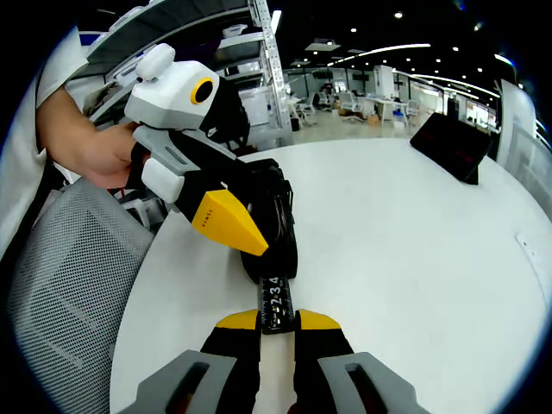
* **true distance the point at 434,222 to the point at 361,97 (centimeters):** 469.5
* **the point at 136,251 distance from the point at 365,106 (centimeters):** 474.1
* **the point at 434,222 depth (from camera) (centimeters):** 16.7
* **sensor-to-point at 365,106 distance (centimeters):** 336.3
* **depth reading for the point at 361,97 (centimeters):** 335.2
* **the point at 141,288 camera distance (centimeters):** 16.3
